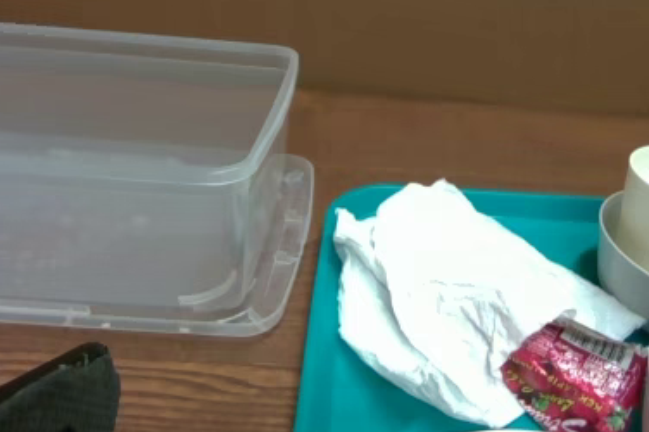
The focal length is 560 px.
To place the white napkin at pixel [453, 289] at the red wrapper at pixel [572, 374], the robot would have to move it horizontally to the right in the image.
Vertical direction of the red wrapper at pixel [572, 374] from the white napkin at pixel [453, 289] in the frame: down
